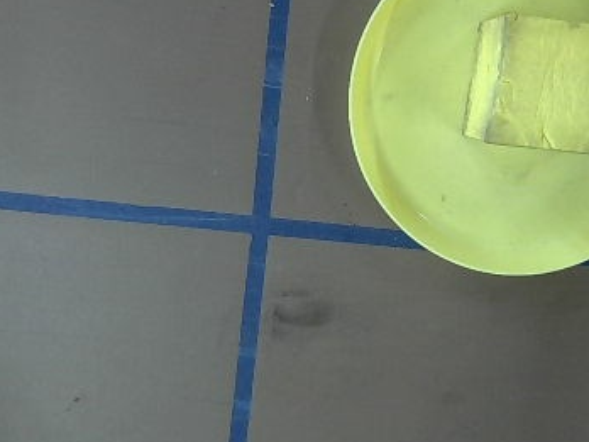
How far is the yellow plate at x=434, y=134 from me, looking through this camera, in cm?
Close to 42.2 cm.

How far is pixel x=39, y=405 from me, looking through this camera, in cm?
Close to 45.7 cm.

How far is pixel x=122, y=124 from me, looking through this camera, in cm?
Close to 42.9 cm.

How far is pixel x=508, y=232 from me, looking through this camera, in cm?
Close to 42.8 cm.

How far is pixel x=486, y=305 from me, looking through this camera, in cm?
Close to 44.0 cm.

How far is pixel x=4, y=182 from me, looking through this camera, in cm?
Close to 43.6 cm.

